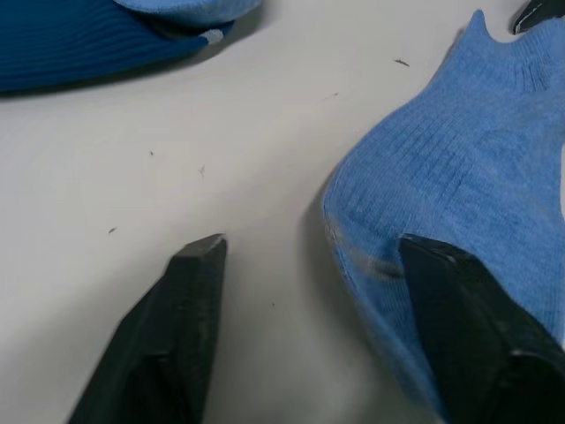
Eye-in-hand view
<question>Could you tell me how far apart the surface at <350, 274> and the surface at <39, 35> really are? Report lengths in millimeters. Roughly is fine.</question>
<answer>140</answer>
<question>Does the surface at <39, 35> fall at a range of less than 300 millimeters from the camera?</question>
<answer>yes</answer>
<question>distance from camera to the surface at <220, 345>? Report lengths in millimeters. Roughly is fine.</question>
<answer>94</answer>
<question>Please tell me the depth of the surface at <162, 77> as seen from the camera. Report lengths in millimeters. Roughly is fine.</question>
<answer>143</answer>
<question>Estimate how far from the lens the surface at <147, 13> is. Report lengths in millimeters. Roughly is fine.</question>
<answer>127</answer>
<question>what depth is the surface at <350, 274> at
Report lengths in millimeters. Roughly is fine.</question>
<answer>92</answer>
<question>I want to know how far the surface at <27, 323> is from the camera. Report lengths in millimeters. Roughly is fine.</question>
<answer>89</answer>
